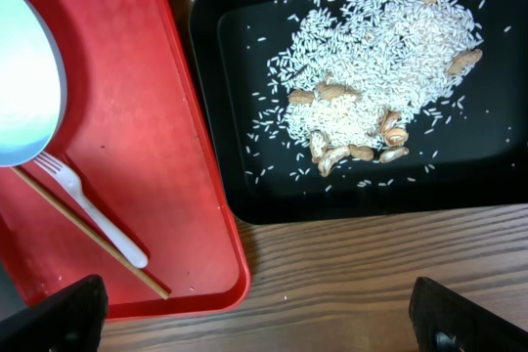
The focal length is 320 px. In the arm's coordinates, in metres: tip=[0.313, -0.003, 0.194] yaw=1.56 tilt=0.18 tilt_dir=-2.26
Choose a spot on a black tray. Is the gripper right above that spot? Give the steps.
Black tray: pixel (492, 172)
Spot straight below the gripper: (290, 145)
Error right in the picture ≈ 0.169 m
Error up in the picture ≈ -0.015 m
Picture right, in the arm's axes = (cos(yaw), sin(yaw)) = (cos(1.56), sin(1.56)) = (0.011, 1.000)
Picture up, in the arm's axes = (-sin(yaw), cos(yaw)) = (-1.000, 0.011)
Move = error right × picture right + error up × picture up = 0.169 × (0.011, 1.000) + (-0.015) × (-1.000, 0.011) = (0.017, 0.169) m
New position = tip + move = (0.313, -0.003) + (0.017, 0.169) = (0.330, 0.166) m
Distance to move = √(0.017² + 0.169²) = 0.170 m
Lined up (within 0.02 m)? 0.170 ≥ 0.02, so no
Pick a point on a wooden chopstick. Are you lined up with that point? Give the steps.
Wooden chopstick: pixel (56, 203)
Spot straight below the gripper: (290, 145)
Error right in the picture ≈ -0.253 m
Error up in the picture ≈ -0.076 m
Picture right, in the arm's axes = (cos(yaw), sin(yaw)) = (cos(1.56), sin(1.56)) = (0.011, 1.000)
Picture up, in the arm's axes = (-sin(yaw), cos(yaw)) = (-1.000, 0.011)
Move = error right × picture right + error up × picture up = -0.253 × (0.011, 1.000) + (-0.076) × (-1.000, 0.011) = (0.073, -0.254) m
New position = tip + move = (0.313, -0.003) + (0.073, -0.254) = (0.386, -0.257) m
Distance to move = √(0.073² + (-0.254)²) = 0.264 m
Lined up (within 0.02 m)? 0.264 ≥ 0.02, so no
